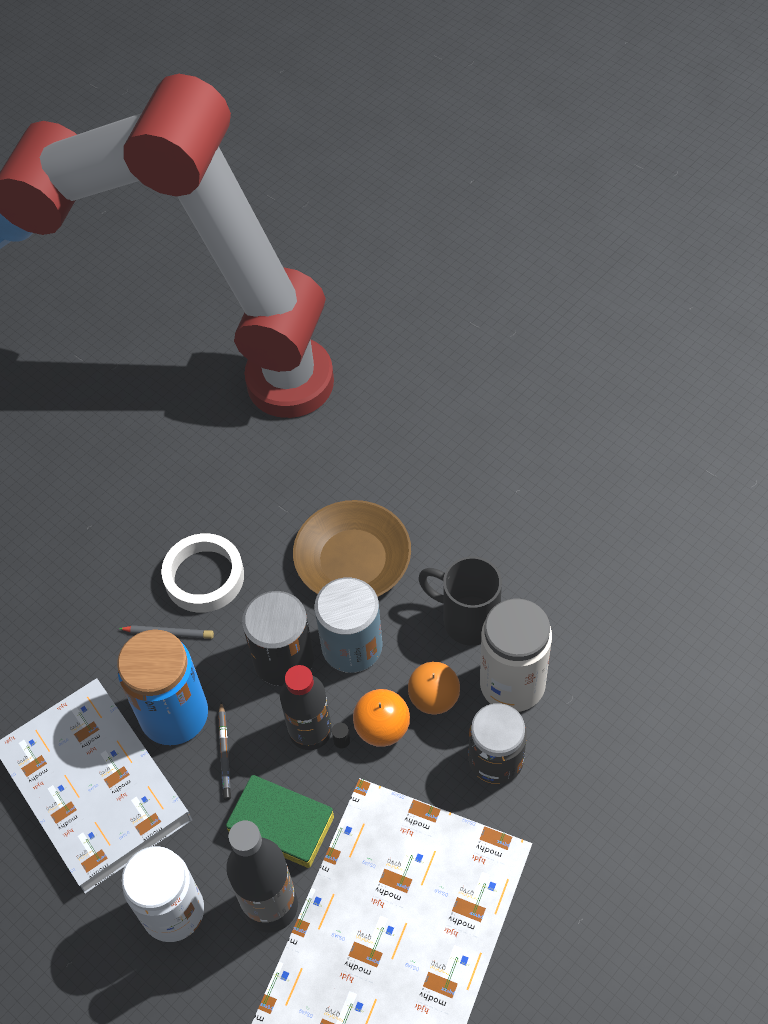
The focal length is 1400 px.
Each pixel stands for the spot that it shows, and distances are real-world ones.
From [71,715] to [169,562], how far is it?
22.9 centimetres

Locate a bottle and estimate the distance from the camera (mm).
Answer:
(260, 879), 1395 mm

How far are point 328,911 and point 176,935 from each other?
0.166m

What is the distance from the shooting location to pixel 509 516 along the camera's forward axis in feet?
5.880

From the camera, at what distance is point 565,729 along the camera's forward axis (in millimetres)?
1636

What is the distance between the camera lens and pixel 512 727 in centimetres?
153.7

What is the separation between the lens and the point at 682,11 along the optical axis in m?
2.287

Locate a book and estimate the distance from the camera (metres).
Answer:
(92,784), 1.593 metres

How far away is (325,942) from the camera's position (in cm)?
151.7

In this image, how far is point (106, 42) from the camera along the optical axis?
2.307 m

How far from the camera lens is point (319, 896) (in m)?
1.544

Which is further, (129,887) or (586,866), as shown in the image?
(586,866)

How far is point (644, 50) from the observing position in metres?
2.242

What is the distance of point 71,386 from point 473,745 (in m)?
0.784

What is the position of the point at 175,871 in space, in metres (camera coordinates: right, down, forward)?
(-0.214, 0.368, 1.436)

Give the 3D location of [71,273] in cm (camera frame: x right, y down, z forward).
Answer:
(-45.5, -34.8, 204.2)

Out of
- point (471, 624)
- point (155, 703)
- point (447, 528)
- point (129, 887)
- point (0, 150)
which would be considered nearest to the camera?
point (129, 887)

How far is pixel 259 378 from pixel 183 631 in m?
0.375
